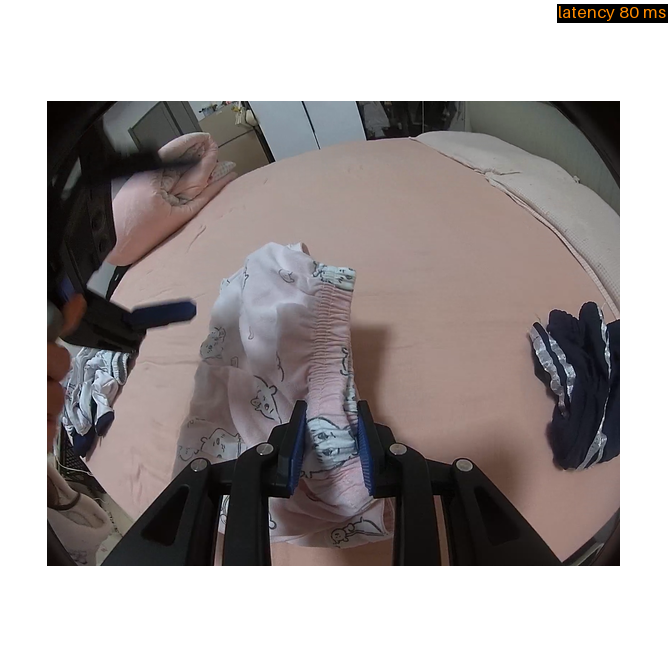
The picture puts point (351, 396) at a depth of 119 mm.
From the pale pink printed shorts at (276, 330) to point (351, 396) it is 56 mm.
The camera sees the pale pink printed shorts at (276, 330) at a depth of 121 mm.
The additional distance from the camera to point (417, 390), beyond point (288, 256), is 38 mm.
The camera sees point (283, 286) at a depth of 133 mm.
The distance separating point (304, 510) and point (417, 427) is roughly 111 mm.
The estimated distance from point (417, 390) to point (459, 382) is 40 mm.
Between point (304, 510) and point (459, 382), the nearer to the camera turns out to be point (304, 510).
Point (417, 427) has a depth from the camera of 165 mm.
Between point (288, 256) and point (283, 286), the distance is 26 mm.
